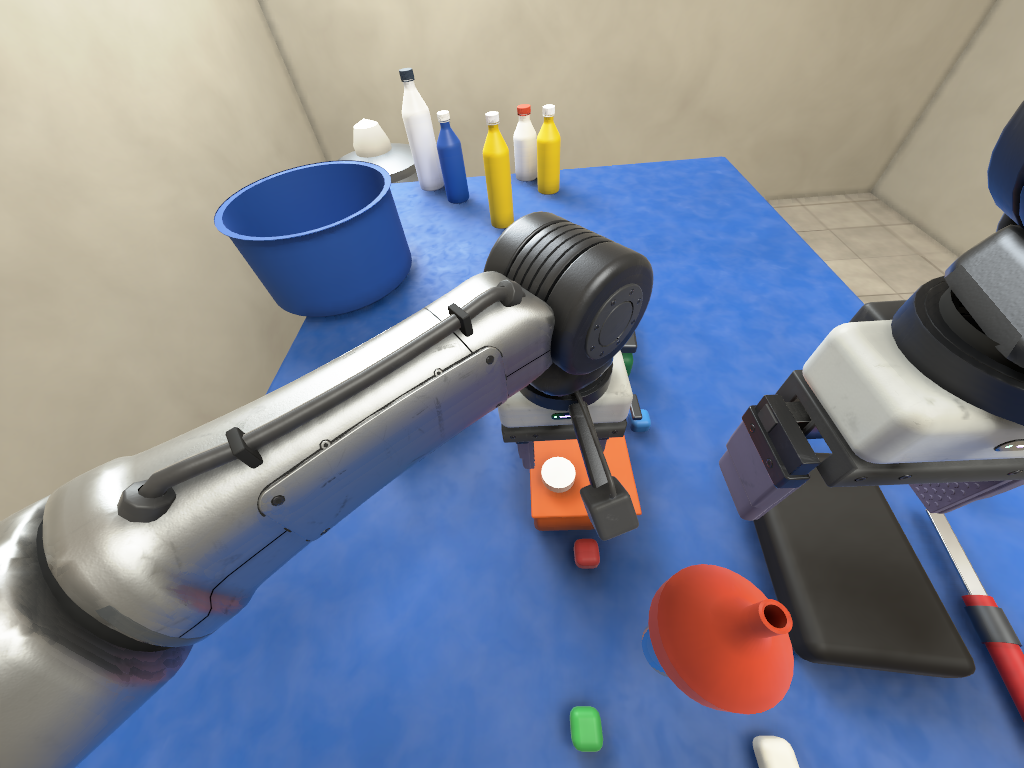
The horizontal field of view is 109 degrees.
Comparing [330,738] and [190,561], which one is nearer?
[190,561]

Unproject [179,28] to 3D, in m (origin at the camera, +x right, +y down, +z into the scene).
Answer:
(-1.170, -1.251, 1.294)

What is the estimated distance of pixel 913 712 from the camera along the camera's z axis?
0.338 meters

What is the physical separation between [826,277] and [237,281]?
1913 millimetres

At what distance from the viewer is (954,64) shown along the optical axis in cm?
188.2

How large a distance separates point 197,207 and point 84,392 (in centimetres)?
75.4

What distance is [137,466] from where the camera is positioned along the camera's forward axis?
4.86 inches

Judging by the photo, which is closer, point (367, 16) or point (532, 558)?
point (532, 558)

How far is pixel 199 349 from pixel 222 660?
1279 mm

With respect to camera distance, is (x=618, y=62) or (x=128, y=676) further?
(x=618, y=62)

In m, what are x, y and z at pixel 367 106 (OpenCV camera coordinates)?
(-0.790, -1.517, 2.011)

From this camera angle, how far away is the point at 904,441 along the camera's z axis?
13.1 centimetres

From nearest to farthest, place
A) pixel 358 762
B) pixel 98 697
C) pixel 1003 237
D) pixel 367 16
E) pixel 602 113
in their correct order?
pixel 98 697 → pixel 1003 237 → pixel 358 762 → pixel 367 16 → pixel 602 113

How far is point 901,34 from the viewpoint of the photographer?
1.794 m

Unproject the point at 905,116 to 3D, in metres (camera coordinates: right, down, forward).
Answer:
(2.198, -1.494, 2.055)

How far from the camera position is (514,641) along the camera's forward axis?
1.293 feet

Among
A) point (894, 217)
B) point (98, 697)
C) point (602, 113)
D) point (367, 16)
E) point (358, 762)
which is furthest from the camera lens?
point (894, 217)

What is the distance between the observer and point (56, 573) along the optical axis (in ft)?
0.338

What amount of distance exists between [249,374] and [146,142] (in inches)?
32.12

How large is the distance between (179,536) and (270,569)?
40 millimetres

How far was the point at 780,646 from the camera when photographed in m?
0.233

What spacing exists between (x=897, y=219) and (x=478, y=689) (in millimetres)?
3180

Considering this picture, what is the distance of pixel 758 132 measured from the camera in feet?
6.930
